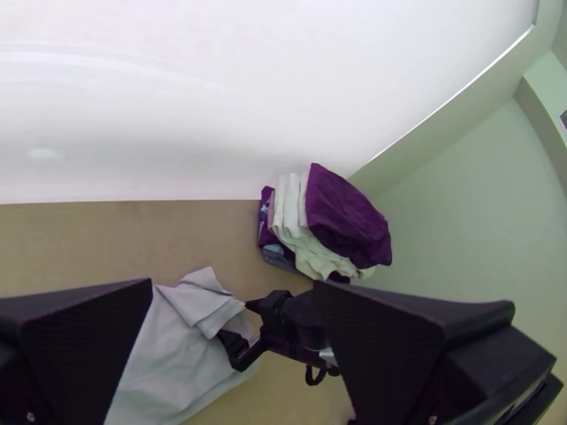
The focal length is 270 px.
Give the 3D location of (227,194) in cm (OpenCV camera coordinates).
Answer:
(-13.2, -4.3, 64.2)

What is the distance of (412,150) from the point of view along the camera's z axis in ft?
4.679

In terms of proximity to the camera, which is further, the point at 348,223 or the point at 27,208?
the point at 348,223

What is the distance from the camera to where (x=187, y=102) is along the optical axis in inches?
15.90

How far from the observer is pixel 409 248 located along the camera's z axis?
68.88 inches

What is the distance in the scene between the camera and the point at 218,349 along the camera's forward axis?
0.418 meters

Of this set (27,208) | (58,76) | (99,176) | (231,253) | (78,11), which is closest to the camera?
(78,11)

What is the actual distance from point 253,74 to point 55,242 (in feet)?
1.395

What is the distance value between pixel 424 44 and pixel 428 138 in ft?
3.154

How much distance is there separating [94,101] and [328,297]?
399mm

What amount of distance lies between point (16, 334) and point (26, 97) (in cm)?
38.5

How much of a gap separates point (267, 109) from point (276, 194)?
21.2cm

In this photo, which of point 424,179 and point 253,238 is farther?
point 424,179

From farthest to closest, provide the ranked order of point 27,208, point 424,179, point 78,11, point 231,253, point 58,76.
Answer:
point 424,179
point 231,253
point 27,208
point 58,76
point 78,11

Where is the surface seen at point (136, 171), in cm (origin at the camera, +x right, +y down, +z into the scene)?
(-28.9, -8.3, 48.0)

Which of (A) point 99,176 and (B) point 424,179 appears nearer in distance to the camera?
(A) point 99,176

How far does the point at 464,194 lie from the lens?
151.2 centimetres

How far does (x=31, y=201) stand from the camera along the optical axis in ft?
1.005

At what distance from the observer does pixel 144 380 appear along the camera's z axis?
0.301m

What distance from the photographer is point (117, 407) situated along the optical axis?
0.249 meters

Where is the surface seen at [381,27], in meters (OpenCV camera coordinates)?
(0.208, -0.351, 0.411)

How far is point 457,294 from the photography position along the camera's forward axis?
1434mm

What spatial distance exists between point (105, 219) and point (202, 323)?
244mm
